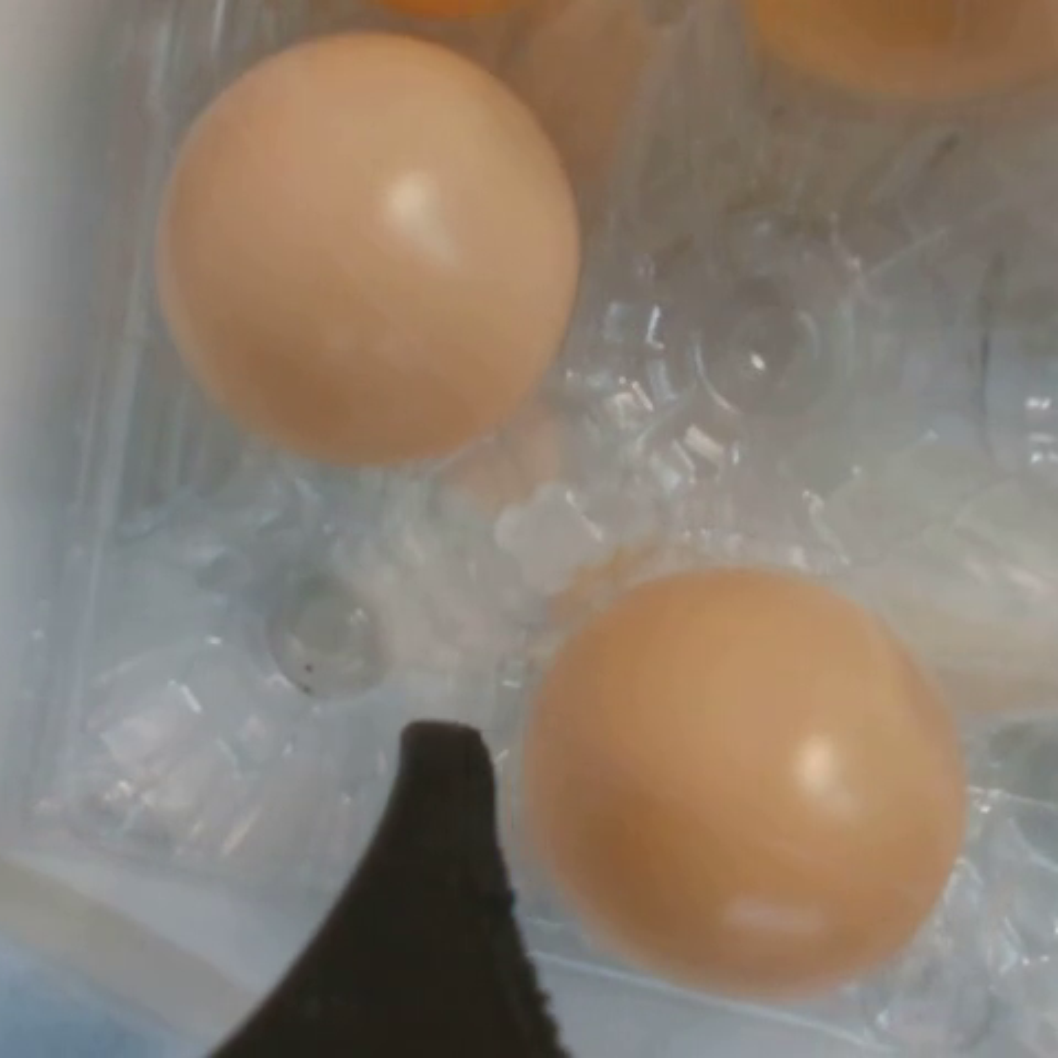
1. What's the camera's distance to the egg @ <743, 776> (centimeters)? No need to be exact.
13
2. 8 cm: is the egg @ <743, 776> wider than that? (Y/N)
N
